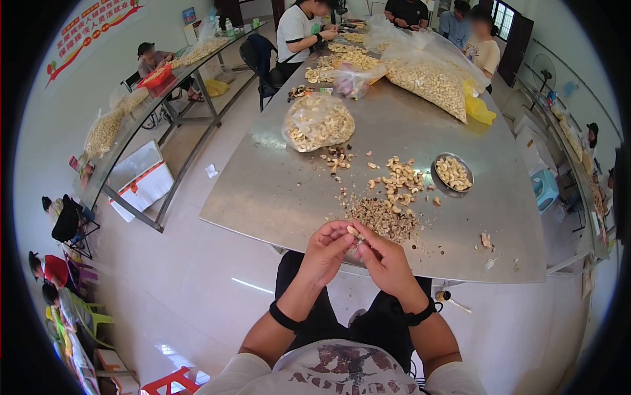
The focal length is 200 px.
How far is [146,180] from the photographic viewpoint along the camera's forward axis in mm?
1041

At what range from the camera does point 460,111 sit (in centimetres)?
62.1

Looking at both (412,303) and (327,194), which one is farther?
(327,194)

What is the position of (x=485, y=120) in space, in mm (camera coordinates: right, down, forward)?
(698, -312, 601)

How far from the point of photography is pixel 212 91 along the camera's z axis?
1894 mm

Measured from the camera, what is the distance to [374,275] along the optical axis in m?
0.297

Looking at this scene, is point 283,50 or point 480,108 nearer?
point 480,108

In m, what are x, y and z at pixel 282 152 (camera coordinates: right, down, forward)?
(-0.112, -0.122, 0.571)

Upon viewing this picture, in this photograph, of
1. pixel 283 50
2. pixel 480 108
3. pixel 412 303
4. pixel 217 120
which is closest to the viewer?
pixel 412 303

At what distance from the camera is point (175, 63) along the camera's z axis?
42.72 inches

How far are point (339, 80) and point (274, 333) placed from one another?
0.820m

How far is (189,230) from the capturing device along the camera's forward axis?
1094mm

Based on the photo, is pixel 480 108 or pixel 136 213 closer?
pixel 480 108

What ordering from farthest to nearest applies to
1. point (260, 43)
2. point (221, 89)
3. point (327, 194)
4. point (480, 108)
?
point (221, 89)
point (260, 43)
point (480, 108)
point (327, 194)

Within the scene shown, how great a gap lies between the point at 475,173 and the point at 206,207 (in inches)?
31.83

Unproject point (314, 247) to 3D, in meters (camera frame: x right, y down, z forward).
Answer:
(-0.012, 0.094, 0.351)

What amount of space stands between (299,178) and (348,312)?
2.586 feet

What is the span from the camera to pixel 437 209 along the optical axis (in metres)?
0.465

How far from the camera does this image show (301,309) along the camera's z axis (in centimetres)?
33.0

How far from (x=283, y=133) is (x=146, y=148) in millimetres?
1349

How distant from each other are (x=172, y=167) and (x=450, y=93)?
6.352ft

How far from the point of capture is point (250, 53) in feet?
3.463

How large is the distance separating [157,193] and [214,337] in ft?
3.648
